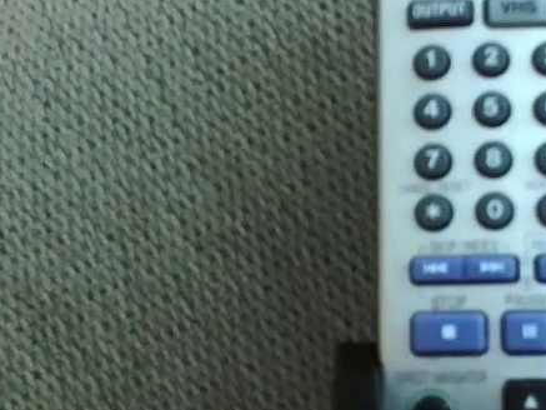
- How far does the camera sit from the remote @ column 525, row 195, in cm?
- ~15.4 cm
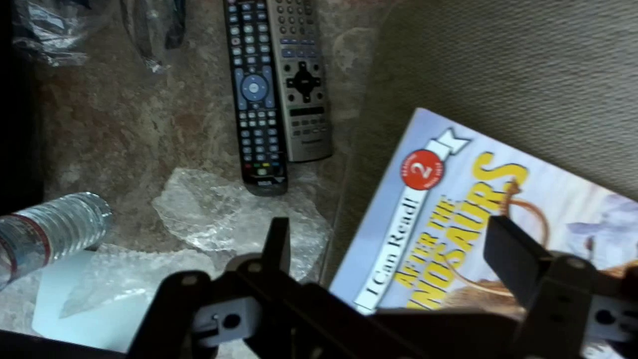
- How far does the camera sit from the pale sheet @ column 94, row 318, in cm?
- ~46.6 cm
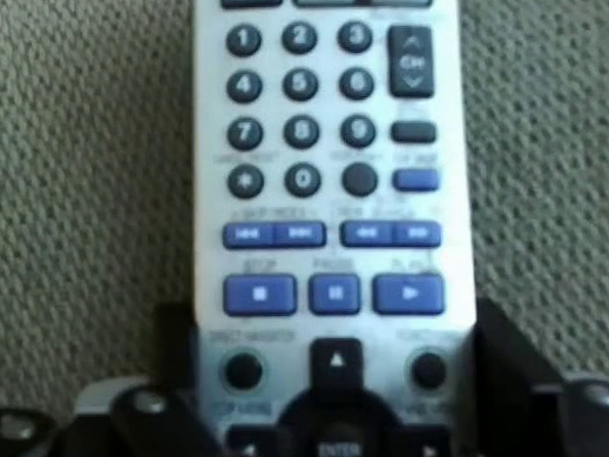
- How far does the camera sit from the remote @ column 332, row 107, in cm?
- ~15.9 cm
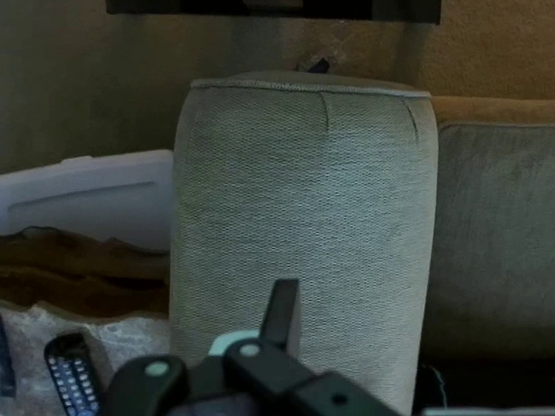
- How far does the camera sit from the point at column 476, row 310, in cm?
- ~76.2 cm
